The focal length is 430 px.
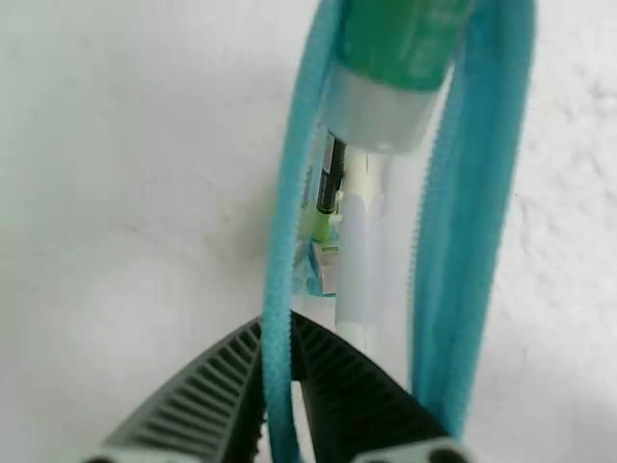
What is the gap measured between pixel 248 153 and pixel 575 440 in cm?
28.3

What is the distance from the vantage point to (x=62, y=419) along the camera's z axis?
309 mm

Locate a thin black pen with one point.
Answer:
(332, 173)

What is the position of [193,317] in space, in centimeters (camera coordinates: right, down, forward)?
(-8.0, 5.8, 30.3)

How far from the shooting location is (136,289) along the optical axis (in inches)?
12.16

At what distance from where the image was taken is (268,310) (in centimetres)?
10.3

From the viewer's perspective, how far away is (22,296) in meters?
0.317

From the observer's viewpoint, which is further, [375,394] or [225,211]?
[225,211]

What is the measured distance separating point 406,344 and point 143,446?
23.6cm

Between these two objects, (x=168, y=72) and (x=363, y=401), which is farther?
(x=168, y=72)

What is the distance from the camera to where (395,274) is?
0.952 feet

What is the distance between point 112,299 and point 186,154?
0.115 m

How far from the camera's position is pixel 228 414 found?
8.8 centimetres

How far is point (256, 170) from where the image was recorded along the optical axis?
30.4 centimetres

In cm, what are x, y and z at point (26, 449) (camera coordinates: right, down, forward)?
(-20.2, 15.4, 31.0)

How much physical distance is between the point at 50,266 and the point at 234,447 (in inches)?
11.39

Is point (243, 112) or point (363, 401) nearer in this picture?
point (363, 401)

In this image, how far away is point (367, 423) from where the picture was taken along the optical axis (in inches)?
3.39
